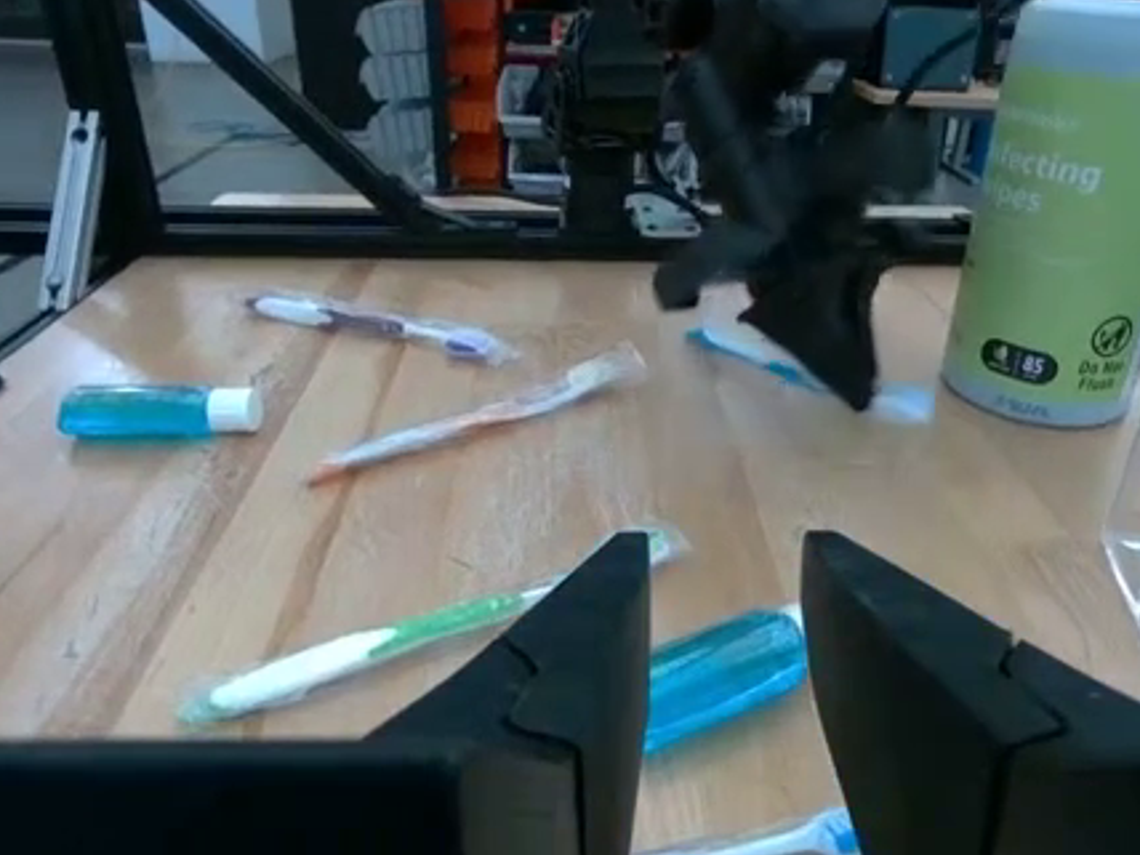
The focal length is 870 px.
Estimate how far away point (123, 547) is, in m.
0.355
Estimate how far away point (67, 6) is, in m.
0.576
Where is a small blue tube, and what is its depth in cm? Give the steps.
Position in the image: (723, 669)
Edges: (700, 632), (737, 718)
Size in pixels = √((737 - 700)² + (718 - 632)²) = 94 px
Real size ≈ 3.1 cm
Depth = focal length · real size / size in pixels = 870 · 3.1 / 94 = 28.7 cm
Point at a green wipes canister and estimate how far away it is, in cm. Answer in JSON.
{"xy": [1125, 70], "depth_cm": 39.0}
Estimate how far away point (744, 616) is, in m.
0.312
